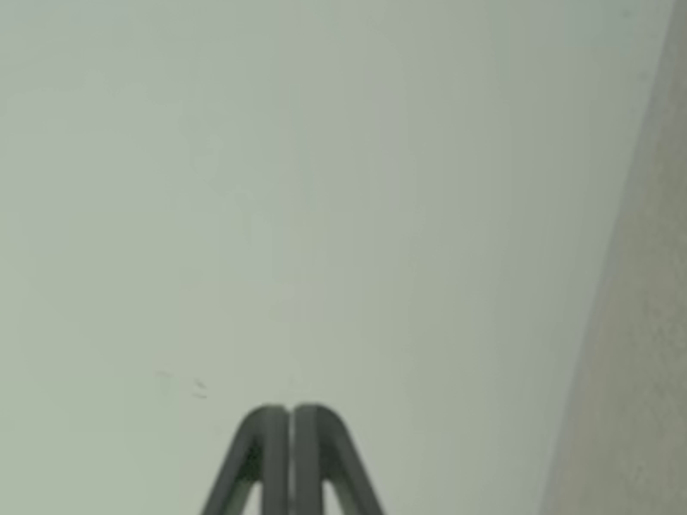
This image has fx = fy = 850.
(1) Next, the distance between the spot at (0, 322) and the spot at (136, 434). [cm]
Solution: about 14.7 cm
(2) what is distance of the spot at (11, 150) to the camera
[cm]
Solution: about 58.3 cm
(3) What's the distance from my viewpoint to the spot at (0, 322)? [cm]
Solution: about 64.6 cm
